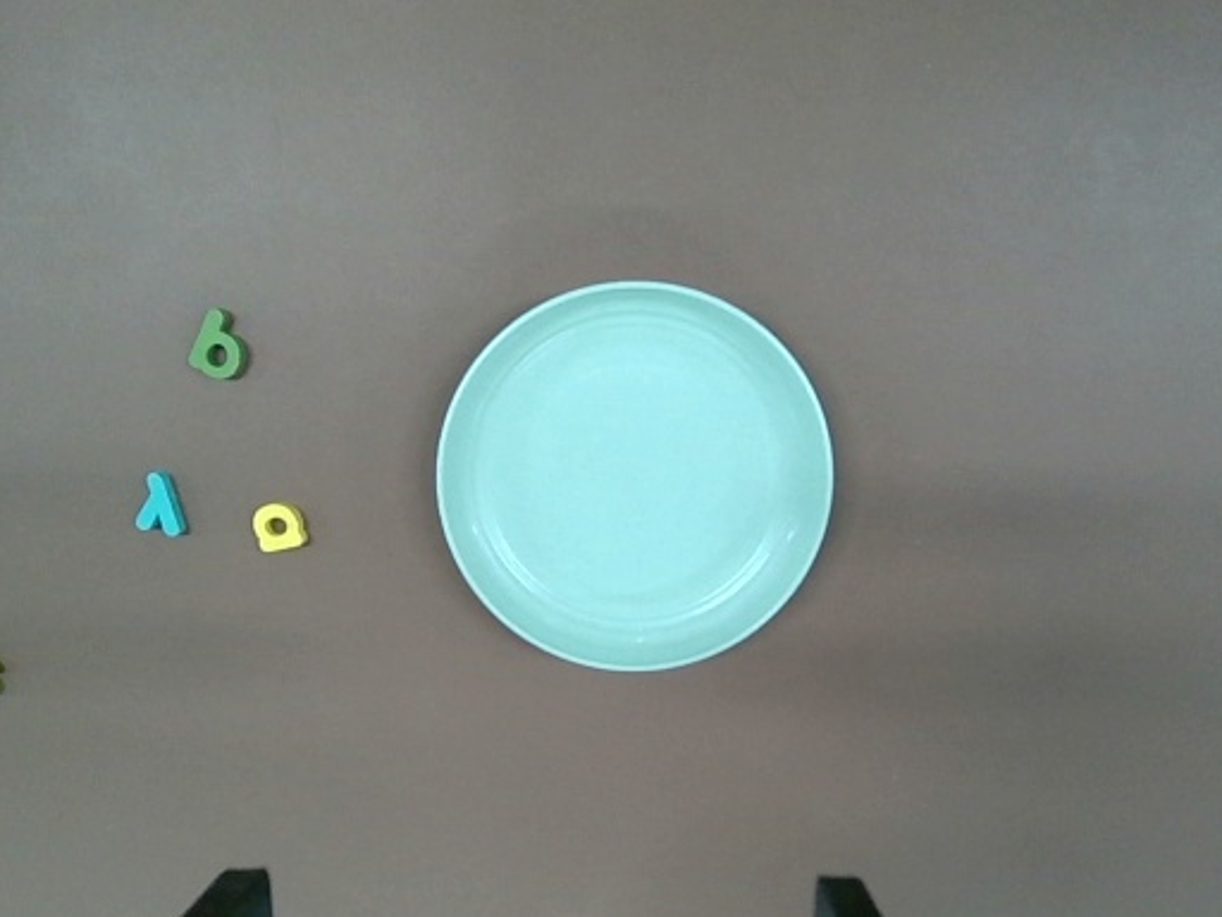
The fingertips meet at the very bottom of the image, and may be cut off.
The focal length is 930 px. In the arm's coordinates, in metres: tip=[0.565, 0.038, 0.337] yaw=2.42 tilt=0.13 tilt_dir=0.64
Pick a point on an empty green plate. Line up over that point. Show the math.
Empty green plate: pixel (633, 474)
Where the gripper would land: (602, 518)
Error right in the image ≈ 0.016 m
Error up in the image ≈ 0.024 m
Image right, in the arm's axes = (cos(yaw), sin(yaw)) = (cos(2.42), sin(2.42)) = (-0.751, 0.661)
Image up, in the arm's axes = (-sin(yaw), cos(yaw)) = (-0.661, -0.751)
Move = error right · image right + error up · image up = 0.016 · (-0.751, 0.661) + 0.024 · (-0.661, -0.751) = (-0.028, -0.007) m
Goal = tip + move = (0.565, 0.038) + (-0.028, -0.007) = (0.537, 0.031) m
Distance to move = √((-0.028)² + (-0.007)²) = 0.029 m
Already lined up (within 0.02 m)? 0.029 ≥ 0.02, so no
